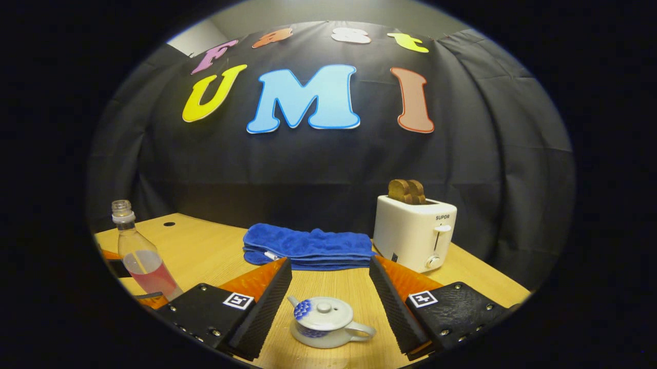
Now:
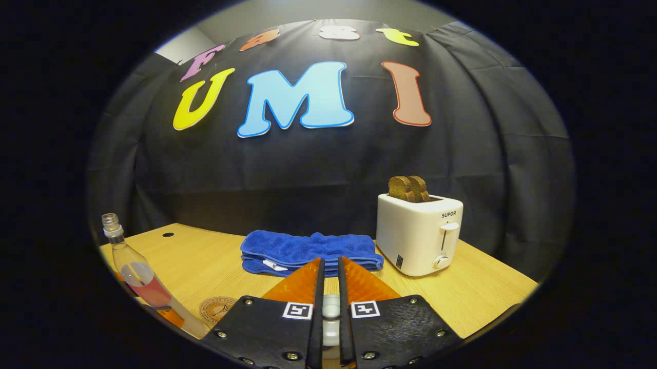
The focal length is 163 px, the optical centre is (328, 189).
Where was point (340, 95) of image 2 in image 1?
[348, 98]
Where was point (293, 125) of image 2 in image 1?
[301, 124]
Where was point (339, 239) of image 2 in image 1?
[338, 235]
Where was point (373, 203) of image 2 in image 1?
[373, 203]
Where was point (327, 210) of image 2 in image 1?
[328, 208]
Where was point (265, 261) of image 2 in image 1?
[266, 253]
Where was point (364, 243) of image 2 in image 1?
[362, 240]
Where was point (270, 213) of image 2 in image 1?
[273, 208]
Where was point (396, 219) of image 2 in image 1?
[393, 219]
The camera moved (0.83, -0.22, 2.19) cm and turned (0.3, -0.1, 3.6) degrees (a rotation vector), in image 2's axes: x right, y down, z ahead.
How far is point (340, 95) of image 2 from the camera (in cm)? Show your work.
Same point in image 1: (348, 98)
Lens distortion: too large to triangulate
Depth ~ 41.9 cm
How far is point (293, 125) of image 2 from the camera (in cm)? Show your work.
Same point in image 1: (301, 124)
Lens distortion: too large to triangulate
Depth ~ 43.0 cm
